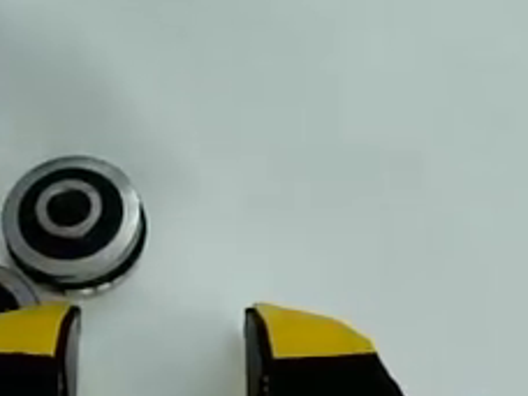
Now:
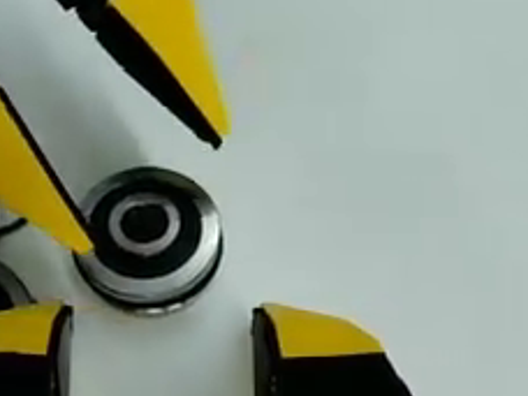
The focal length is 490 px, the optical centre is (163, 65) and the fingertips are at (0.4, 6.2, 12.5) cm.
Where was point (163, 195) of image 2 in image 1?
[88, 182]
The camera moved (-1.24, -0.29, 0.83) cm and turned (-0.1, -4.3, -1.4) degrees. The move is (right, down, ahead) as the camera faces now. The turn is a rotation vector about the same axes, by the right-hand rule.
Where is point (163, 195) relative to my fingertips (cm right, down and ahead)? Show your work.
Same point in image 1: (88, 182)
Lens distortion: small
Without the rotation = (88, 182) rotated by (0.1, 4.3, 1.4) degrees = (123, 179)
Disparity in x = 123 - 163 = -40 px
Pixels from centre = 123 - 163 = -40 px
Depth = (focal length * move right - pixels from centre * move ahead) / disparity = (490 * (-1.24) - (-40) * 0.83) / (-40) = (-607.6 - (-33.2)) / (-40) = -574.4 / (-40) = 14.4 cm
Right of the camera = (x - centre x) * depth / focal length = (163 - 163) * 14.4 / 490 = 0.0 cm
Down from the camera = (y - centre y) * depth / focal length = (195 - 65) * 14.4 / 490 = 3.8 cm
From the fingertips = (right, down, depth) - fingertips = (0.0, 3.8, 14.4) - (0.4, 6.2, 12.5) = (-0.4, -2.4, 1.9) cm
Between the fingers? no
